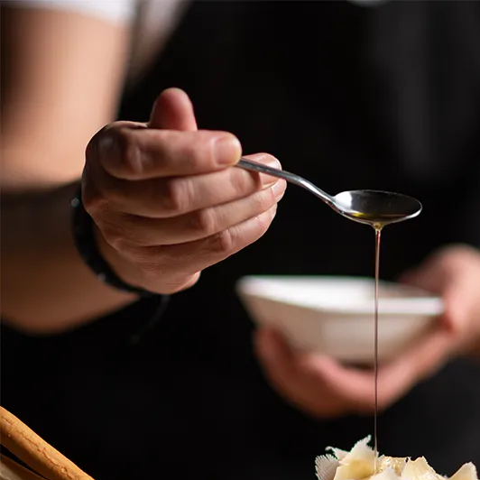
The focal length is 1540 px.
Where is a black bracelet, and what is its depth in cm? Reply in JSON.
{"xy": [93, 251], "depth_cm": 80.6}
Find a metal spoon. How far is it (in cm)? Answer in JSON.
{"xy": [353, 199], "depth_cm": 72.4}
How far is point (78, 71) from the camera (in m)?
1.188
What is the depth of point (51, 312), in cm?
108.3
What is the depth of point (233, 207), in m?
0.656
